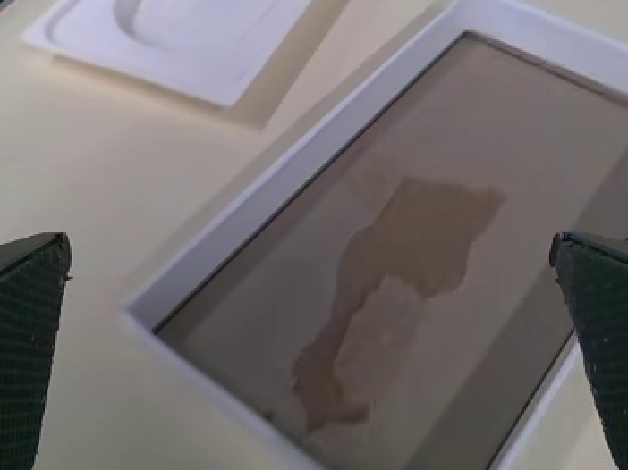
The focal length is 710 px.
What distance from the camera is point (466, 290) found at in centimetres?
18.8

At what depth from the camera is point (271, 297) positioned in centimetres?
18.4

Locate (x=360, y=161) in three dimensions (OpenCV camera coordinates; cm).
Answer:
(1.4, -2.2, 21.3)

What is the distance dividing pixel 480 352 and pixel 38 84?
6.64 inches

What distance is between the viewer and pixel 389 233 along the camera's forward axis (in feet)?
0.651

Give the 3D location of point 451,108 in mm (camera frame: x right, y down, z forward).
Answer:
(43, -41, 228)

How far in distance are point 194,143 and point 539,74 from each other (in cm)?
11.6

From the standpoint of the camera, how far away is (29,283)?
0.084 m

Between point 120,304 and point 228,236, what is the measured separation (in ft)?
0.115

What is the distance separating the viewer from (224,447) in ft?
0.529

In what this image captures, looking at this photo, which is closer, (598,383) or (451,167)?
(598,383)

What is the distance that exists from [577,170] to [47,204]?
0.514ft

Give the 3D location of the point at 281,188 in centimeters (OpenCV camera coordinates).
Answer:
(-0.9, -1.3, 20.2)

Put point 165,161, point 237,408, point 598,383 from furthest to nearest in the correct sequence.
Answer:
1. point 165,161
2. point 237,408
3. point 598,383

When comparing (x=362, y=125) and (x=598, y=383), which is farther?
(x=362, y=125)

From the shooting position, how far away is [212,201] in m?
0.206

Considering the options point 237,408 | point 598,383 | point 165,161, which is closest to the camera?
point 598,383

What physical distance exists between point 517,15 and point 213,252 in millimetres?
142

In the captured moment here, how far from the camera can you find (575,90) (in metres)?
0.234

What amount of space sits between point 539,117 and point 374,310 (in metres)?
0.090

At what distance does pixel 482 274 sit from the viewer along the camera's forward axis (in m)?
0.191

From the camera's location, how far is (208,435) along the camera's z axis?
0.163m

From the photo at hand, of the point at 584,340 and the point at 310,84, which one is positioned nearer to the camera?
the point at 584,340
